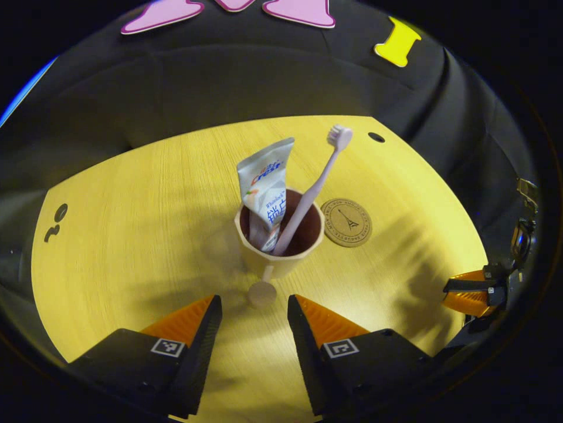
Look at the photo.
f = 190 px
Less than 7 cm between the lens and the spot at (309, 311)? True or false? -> false
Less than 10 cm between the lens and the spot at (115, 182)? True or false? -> false
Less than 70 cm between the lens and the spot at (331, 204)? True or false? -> true
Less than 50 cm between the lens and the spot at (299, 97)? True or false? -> true
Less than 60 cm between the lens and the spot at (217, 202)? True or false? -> true
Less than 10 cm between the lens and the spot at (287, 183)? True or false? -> false
